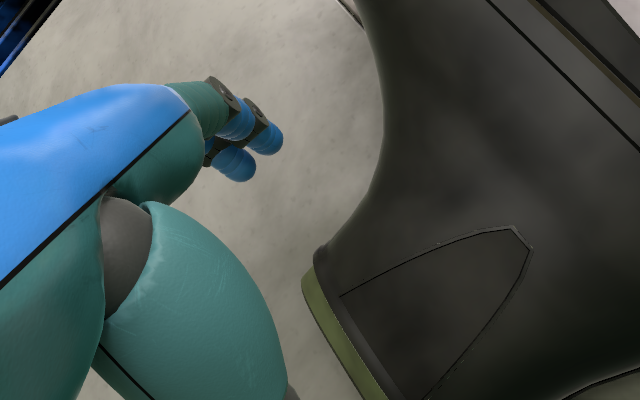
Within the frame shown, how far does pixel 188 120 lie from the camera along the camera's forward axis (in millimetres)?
123

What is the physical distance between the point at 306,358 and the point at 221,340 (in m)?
0.233

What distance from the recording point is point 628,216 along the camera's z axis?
0.181 m

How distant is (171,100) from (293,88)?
0.244 meters

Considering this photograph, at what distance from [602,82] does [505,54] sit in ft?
0.114

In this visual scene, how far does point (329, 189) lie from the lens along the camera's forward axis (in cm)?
32.8

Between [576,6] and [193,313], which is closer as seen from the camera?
[193,313]

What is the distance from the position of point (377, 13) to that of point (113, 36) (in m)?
0.342

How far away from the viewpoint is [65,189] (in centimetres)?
7.5

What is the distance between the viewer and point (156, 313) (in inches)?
3.20

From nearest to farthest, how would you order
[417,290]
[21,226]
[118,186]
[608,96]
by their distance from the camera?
1. [21,226]
2. [118,186]
3. [608,96]
4. [417,290]

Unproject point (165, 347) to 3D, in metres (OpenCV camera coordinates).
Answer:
(-0.024, 0.023, 0.083)

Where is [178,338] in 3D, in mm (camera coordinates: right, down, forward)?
(-22, 22, 83)

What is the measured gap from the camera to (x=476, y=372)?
0.197 m

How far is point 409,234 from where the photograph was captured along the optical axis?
8.39 inches

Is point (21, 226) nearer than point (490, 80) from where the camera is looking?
Yes

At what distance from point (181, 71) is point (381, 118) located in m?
0.190

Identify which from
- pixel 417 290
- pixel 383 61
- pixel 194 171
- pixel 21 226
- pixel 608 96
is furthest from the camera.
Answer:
pixel 383 61

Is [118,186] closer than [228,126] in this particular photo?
Yes

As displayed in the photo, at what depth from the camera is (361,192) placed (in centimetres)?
31.6

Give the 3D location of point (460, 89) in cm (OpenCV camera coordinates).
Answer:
(5.5, -4.3, 20.6)

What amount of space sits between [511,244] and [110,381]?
15.1cm

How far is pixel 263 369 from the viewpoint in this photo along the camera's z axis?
0.309 feet
